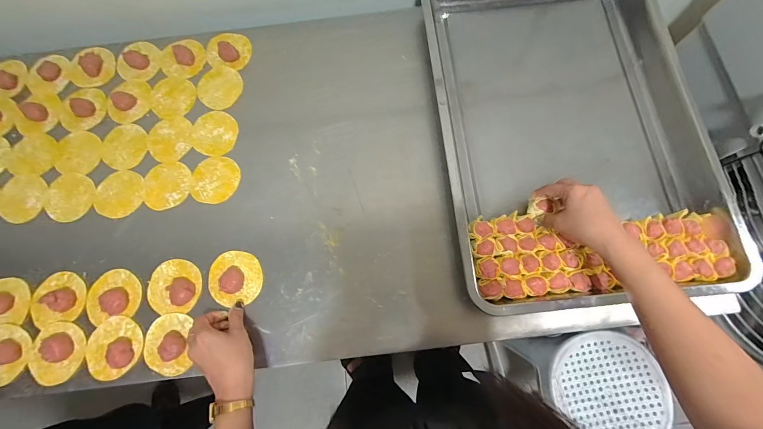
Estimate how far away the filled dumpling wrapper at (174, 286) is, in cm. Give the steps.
Edges: (174, 258), (174, 313)
Actual span ~ 8.3 cm
Span in pixels = 313 - 258 = 55 px
Focal length ~ 320 px
Distance from the camera = focal length * actual span / span in pixels = 320 * 8.3 / 55 = 48.3 cm
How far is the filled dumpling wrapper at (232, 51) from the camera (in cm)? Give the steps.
Edges: (206, 51), (252, 51)
Actual span ~ 8.6 cm
Span in pixels = 252 - 206 = 46 px
Distance from the camera = focal length * actual span / span in pixels = 320 * 8.6 / 46 = 59.8 cm
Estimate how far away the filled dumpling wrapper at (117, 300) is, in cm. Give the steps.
Edges: (130, 271), (94, 325)
Actual span ~ 10.0 cm
Span in pixels = sqrt((130 - 94)**2 + (325 - 271)**2) = 65 px
Distance from the camera = focal length * actual span / span in pixels = 320 * 10.0 / 65 = 49.2 cm
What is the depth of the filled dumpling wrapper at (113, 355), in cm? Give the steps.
Edges: (114, 316), (114, 380)
Actual span ~ 9.3 cm
Span in pixels = 380 - 316 = 64 px
Distance from the camera = focal length * actual span / span in pixels = 320 * 9.3 / 64 = 46.5 cm
